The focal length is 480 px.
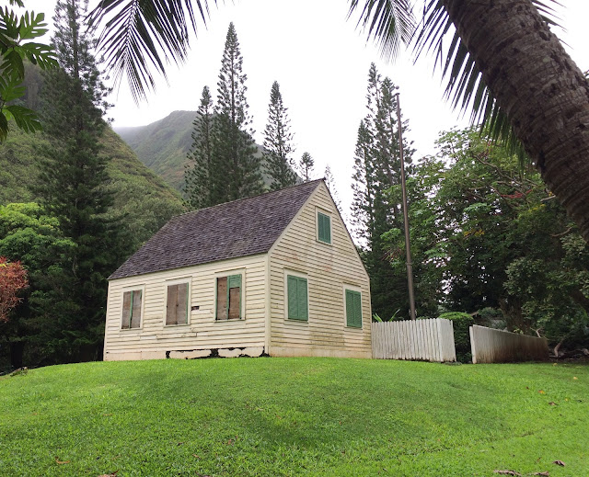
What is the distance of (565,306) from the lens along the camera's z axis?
19891mm

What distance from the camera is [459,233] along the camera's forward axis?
24203mm

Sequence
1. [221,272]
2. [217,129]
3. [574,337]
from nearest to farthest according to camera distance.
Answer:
1. [221,272]
2. [574,337]
3. [217,129]

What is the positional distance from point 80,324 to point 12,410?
17780 millimetres

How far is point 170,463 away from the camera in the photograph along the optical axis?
591 cm

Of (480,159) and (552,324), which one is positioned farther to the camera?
(552,324)

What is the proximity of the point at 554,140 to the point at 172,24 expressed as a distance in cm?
270

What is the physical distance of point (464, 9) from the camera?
248 centimetres

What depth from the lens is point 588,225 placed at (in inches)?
79.8

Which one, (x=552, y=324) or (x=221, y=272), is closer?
(x=221, y=272)

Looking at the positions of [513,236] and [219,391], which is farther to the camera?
[513,236]

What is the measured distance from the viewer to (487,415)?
9211 millimetres

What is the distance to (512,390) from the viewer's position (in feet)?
38.8

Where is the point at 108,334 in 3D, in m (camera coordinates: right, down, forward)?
(-7.42, 3.81, 18.97)

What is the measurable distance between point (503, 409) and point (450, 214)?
16444 mm

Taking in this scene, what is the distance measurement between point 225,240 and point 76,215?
13489 millimetres

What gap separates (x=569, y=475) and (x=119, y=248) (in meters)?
25.8

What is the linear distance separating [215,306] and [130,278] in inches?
196

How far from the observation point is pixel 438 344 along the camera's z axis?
17.2 m

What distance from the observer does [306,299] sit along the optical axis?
53.7 ft

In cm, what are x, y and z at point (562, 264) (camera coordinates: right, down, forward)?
(1028, 99, 1827)

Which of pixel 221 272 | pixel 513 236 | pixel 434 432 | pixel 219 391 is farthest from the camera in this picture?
pixel 513 236

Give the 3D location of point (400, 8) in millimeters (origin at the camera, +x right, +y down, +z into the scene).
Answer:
(993, -2150, 4453)
